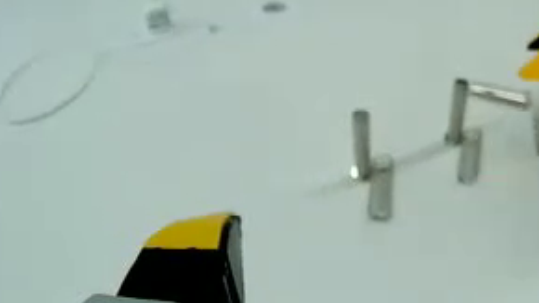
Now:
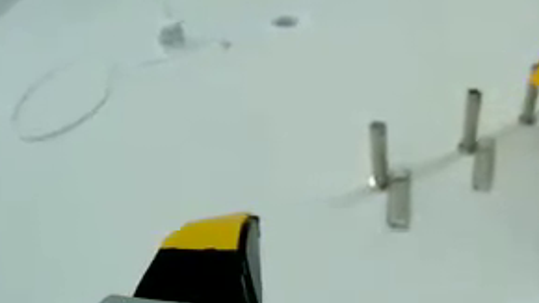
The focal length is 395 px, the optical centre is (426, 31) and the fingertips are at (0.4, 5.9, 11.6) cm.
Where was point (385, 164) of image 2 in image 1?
[368, 154]
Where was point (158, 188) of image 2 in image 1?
[140, 176]
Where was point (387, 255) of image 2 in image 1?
[371, 248]
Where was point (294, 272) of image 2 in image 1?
[275, 265]
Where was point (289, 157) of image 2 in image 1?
[271, 145]
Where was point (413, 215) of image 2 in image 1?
[396, 207]
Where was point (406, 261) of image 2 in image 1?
[390, 254]
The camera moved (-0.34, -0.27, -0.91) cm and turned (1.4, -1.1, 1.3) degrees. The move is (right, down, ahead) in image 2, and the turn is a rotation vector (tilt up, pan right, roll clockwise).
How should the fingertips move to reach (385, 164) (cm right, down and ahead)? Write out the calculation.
Match in image 1: (368, 154)
Lens distortion: small
Without the rotation = (368, 154) rotated by (-1.4, 1.1, -1.3) degrees = (378, 166)
Disparity in x = 378 - 385 = -7 px, too small to triangulate
Depth by eye ≈ 27.3 cm
Right of the camera ≈ -3.0 cm
Down from the camera ≈ 9.6 cm
From the fingertips = (right, down, depth) - fingertips = (-3.0, 9.6, 27.3) - (0.4, 5.9, 11.6) = (-3.4, 3.7, 15.7) cm
If I closed now, would that point be between the fingertips? no
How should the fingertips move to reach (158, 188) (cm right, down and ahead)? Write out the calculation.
Match in image 1: (140, 176)
Lens distortion: too large to triangulate
Depth by eye ≈ 24.6 cm
Right of the camera ≈ -21.6 cm
Down from the camera ≈ 12.7 cm
From the fingertips = (right, down, depth) - fingertips = (-21.6, 12.7, 24.6) - (0.4, 5.9, 11.6) = (-22.0, 6.8, 13.0) cm
If I closed now, would that point be between the fingertips? no
